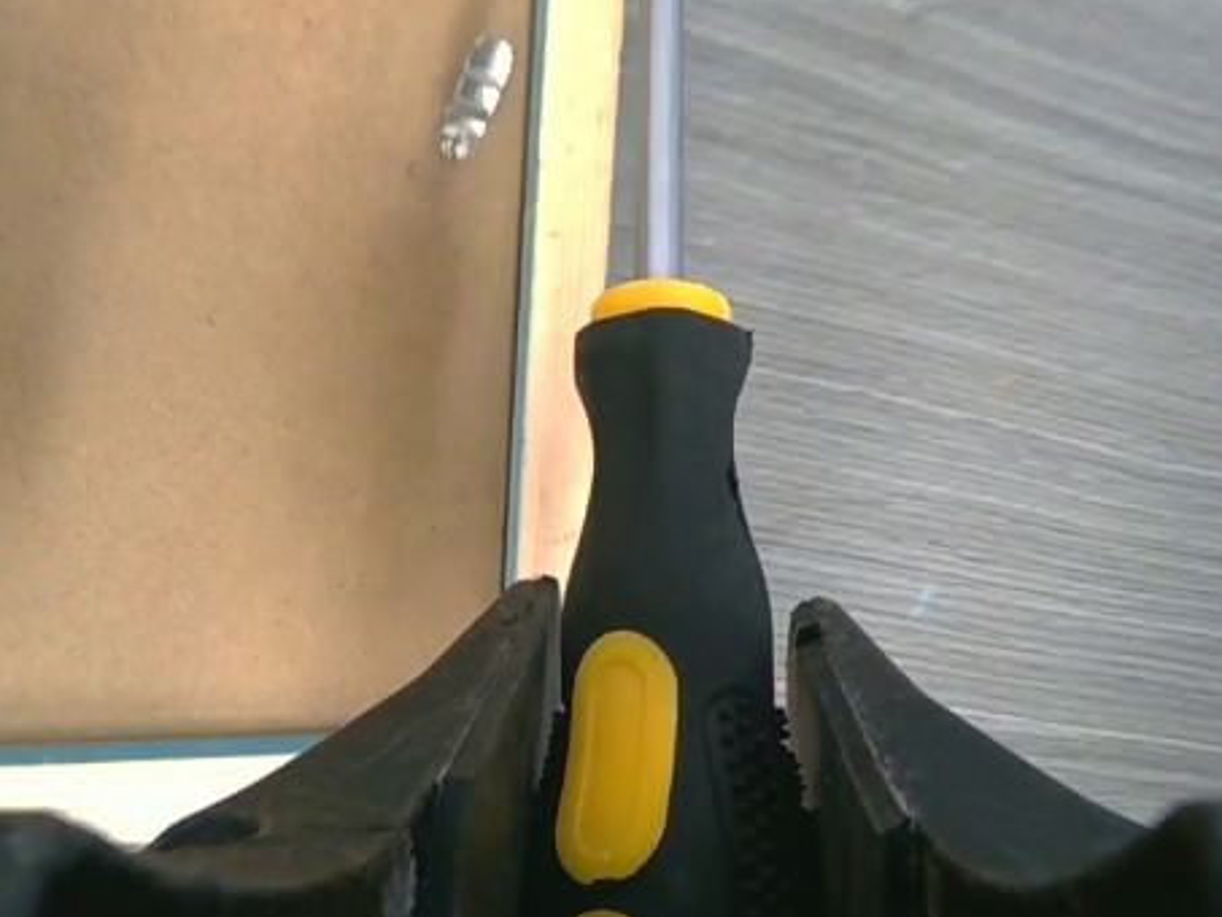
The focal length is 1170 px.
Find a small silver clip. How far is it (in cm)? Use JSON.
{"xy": [486, 71], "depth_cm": 22.1}
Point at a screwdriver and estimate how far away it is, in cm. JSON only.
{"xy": [667, 894], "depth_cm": 10.5}
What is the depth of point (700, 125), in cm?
24.1
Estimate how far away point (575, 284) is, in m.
0.231
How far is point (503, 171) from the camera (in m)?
0.226
